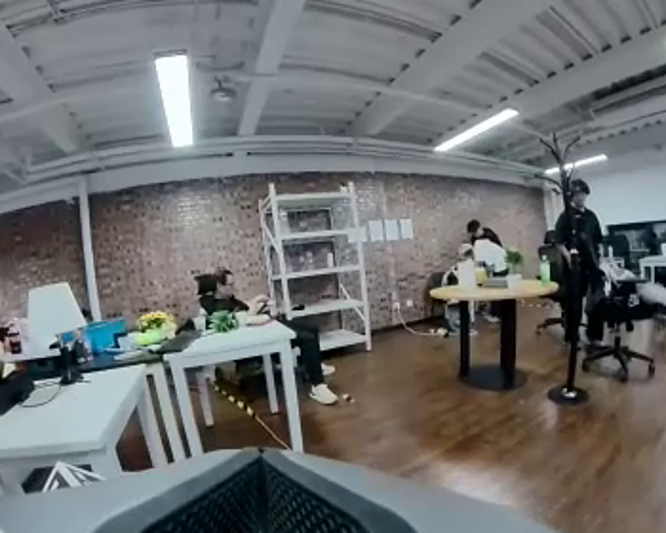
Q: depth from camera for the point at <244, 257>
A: About 3.45 m
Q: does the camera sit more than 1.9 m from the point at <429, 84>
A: Yes
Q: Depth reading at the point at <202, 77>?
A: About 2.31 m
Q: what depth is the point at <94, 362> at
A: About 1.00 m
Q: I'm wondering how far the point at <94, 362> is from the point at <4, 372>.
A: About 0.51 m
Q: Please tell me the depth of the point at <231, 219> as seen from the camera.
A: About 3.42 m
